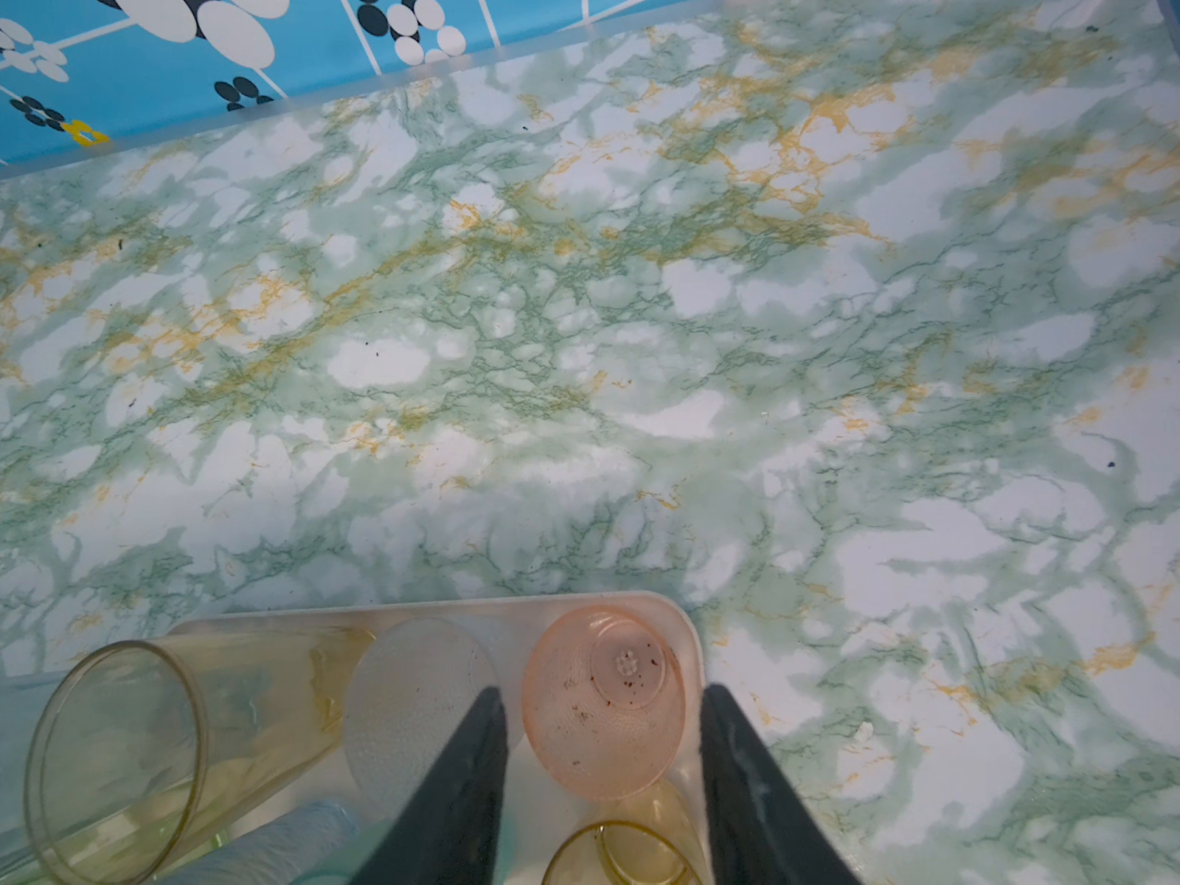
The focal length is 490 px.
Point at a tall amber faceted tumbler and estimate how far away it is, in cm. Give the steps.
Location: (254, 714)
Edges: (132, 641), (248, 810)
Size in the image = sqrt((248 - 132)^2 + (810 - 641)^2) = 205 px
True size: about 8.2 cm
Distance from the camera = focal length * true size / size in the image = 490 * 8.2 / 205 = 19.6 cm
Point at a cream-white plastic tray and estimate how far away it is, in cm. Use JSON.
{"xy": [524, 809], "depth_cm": 28.6}
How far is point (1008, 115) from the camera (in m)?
0.324
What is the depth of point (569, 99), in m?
0.397
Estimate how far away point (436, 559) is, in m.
0.333
